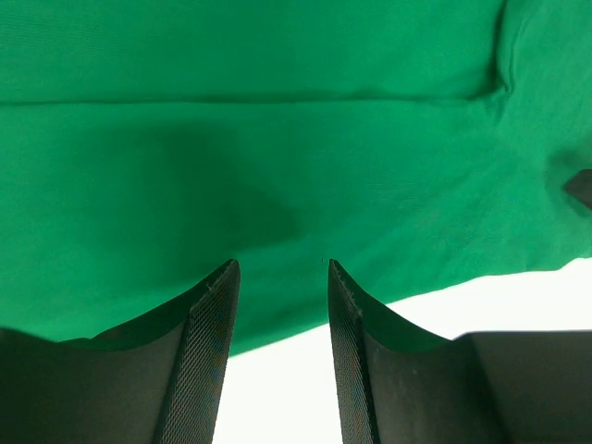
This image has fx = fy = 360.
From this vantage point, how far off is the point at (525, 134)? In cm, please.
19.2
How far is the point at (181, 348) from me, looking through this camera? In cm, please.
7.4
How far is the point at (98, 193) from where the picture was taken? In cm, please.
12.1
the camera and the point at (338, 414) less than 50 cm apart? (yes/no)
yes
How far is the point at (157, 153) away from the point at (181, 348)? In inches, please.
2.9
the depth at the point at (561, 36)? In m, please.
0.170
